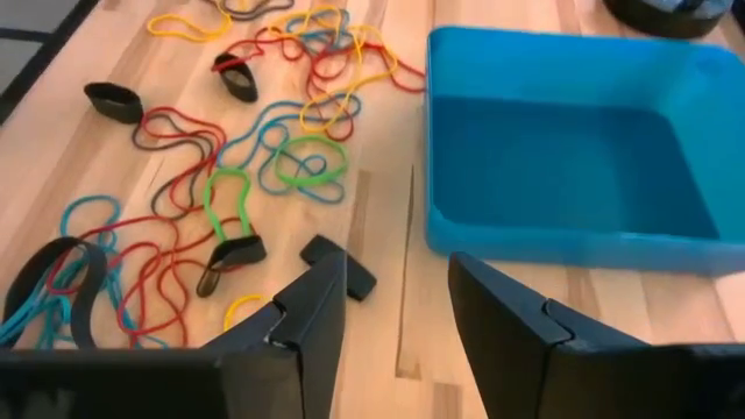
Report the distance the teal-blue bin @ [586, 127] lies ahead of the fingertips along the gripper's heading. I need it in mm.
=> Roughly 257 millimeters.
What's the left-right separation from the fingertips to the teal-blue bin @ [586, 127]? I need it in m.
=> Right by 0.19 meters.
